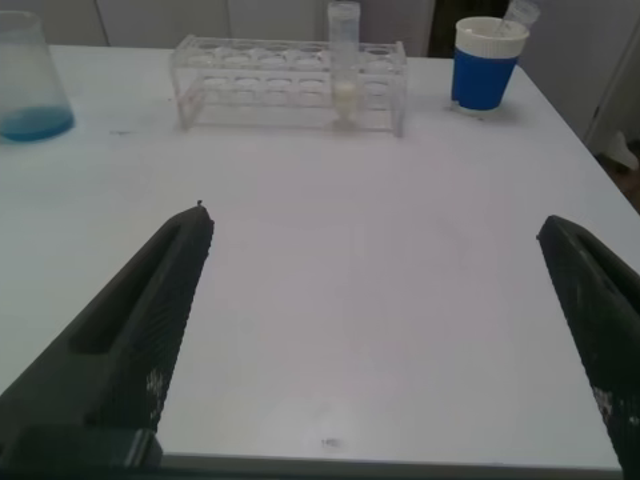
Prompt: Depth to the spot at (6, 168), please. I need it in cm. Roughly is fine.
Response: 42 centimetres

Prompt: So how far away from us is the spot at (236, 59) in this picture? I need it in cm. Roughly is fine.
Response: 45 centimetres

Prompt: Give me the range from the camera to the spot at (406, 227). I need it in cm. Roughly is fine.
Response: 35 centimetres

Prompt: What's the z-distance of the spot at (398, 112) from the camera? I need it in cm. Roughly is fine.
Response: 45 centimetres

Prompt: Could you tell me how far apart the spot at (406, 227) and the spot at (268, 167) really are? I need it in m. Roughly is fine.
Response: 0.15 metres

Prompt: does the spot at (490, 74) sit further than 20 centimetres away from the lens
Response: yes

